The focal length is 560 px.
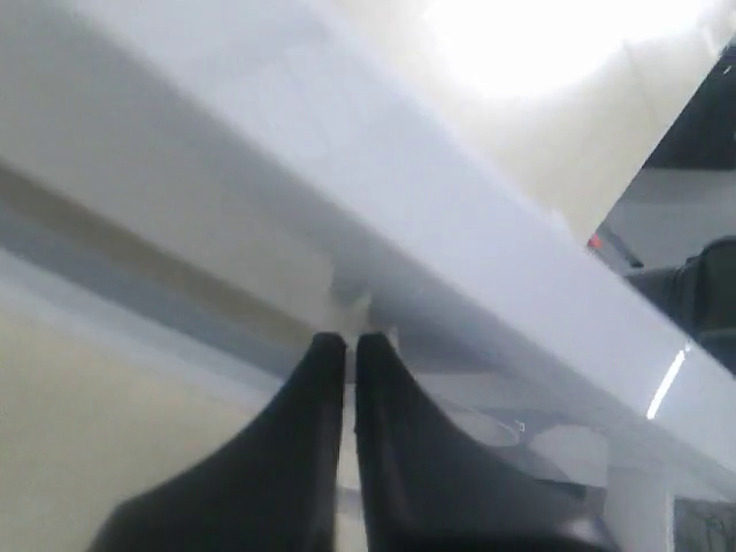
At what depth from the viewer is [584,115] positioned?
0.640 m

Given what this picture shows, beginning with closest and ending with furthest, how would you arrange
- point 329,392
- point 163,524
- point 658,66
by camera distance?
1. point 163,524
2. point 329,392
3. point 658,66

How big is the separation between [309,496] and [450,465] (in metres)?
0.019

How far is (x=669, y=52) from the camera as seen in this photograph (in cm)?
81.0

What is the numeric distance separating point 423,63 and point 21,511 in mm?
421

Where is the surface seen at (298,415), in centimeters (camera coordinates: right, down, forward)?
(-1.0, 2.5, 8.5)

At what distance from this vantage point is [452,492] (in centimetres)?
6.2

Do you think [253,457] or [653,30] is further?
[653,30]

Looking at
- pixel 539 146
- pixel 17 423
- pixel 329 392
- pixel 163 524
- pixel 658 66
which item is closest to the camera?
pixel 163 524

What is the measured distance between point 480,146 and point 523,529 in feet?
1.613

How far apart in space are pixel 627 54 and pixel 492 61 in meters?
0.281

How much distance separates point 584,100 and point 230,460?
0.662 metres

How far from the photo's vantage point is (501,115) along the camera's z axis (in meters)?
0.548

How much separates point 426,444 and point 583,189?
58.5 centimetres

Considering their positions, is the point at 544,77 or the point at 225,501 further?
the point at 544,77

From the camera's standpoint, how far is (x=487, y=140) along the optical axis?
0.528m

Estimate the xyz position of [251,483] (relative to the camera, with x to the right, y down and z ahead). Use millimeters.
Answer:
(-13, 26, 63)

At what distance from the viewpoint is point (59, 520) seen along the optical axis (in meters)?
0.280

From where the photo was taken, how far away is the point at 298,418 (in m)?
0.084

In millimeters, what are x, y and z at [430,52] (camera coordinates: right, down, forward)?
(57, -175, 502)

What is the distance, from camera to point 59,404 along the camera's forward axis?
0.939ft

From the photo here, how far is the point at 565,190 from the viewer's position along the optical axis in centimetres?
58.8

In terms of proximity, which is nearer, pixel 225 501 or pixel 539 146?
pixel 225 501
